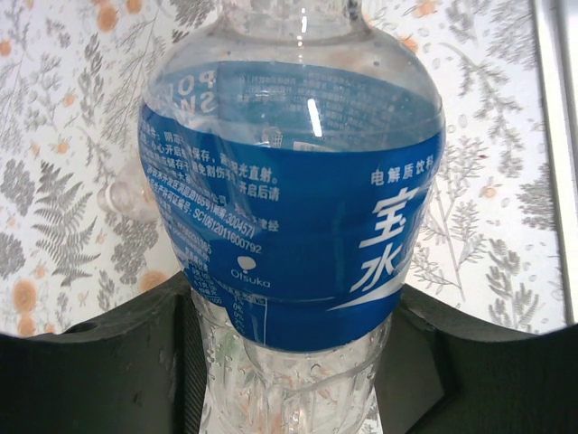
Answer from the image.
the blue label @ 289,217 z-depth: 6.0 centimetres.
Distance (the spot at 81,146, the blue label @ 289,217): 44.1 centimetres.
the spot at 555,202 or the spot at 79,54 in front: The spot at 555,202.
